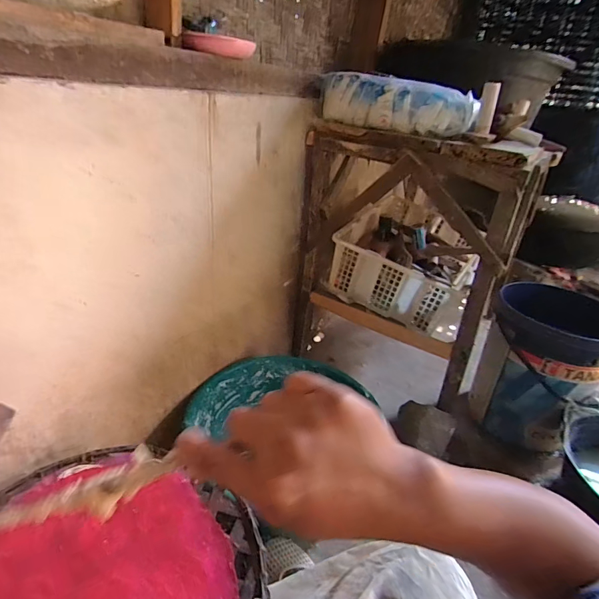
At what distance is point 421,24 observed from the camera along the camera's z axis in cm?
181.0

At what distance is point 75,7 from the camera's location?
59.1 centimetres

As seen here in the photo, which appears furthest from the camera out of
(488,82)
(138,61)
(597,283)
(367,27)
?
(597,283)

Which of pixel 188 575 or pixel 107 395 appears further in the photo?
pixel 107 395

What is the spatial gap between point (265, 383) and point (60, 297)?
612mm

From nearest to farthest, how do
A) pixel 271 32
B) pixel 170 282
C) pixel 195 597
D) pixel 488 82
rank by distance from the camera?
pixel 195 597 → pixel 170 282 → pixel 488 82 → pixel 271 32

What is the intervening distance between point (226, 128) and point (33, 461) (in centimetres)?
66.7

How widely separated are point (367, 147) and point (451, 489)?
0.864 m

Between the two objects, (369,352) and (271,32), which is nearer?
(271,32)

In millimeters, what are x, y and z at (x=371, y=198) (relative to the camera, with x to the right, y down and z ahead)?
(187, -262, 1020)

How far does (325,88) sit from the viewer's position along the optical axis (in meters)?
1.031

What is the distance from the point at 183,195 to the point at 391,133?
515 millimetres

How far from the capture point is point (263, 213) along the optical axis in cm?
95.9

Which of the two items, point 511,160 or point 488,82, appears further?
point 488,82

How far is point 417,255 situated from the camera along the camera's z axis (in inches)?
49.20

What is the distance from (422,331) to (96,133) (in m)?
0.867

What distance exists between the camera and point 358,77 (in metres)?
0.973

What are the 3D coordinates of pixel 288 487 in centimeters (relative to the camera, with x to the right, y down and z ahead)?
(-0.6, 9.6, 20.0)

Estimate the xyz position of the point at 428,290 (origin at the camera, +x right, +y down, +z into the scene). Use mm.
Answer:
(325, -23, 991)

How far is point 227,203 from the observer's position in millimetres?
840

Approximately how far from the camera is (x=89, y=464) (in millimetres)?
617

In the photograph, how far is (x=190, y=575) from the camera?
1.616ft

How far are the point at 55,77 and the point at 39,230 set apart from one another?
0.199 meters
